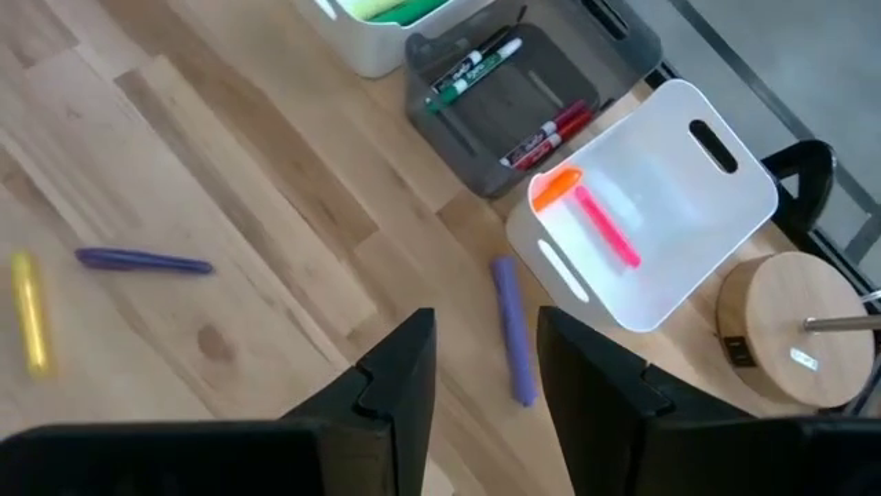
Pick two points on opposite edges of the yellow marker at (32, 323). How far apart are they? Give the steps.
True size ≈ 8.7 cm
Endpoints: (20, 253), (42, 376)
Size in pixels = √((42 - 20)² + (376 - 253)²) = 125 px
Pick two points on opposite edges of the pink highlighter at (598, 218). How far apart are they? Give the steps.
True size ≈ 8.9 cm
Endpoints: (575, 188), (636, 266)
Size in pixels = √((636 - 575)² + (266 - 188)²) = 99 px
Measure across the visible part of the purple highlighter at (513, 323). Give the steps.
True size ≈ 12.2 cm
Endpoints: (501, 256), (528, 405)
Size in pixels = √((528 - 501)² + (405 - 256)²) = 151 px
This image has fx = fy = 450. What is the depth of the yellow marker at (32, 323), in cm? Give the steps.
Depth = focal length × true size / size in pixels = 450 × 8.7 / 125 = 31.3 cm
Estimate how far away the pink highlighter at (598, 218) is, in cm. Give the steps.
Depth = focal length × true size / size in pixels = 450 × 8.9 / 99 = 40.5 cm
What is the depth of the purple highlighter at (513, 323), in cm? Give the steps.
Depth = focal length × true size / size in pixels = 450 × 12.2 / 151 = 36.4 cm
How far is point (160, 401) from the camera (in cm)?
31.2
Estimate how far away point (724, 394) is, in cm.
40.4
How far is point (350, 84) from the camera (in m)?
0.400
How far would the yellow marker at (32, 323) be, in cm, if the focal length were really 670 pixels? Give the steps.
Depth = focal length × true size / size in pixels = 670 × 8.7 / 125 = 46.6 cm
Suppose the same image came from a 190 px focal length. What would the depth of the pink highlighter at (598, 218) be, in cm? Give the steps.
Depth = focal length × true size / size in pixels = 190 × 8.9 / 99 = 17.1 cm
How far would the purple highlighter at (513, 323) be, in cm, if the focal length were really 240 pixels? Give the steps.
Depth = focal length × true size / size in pixels = 240 × 12.2 / 151 = 19.4 cm
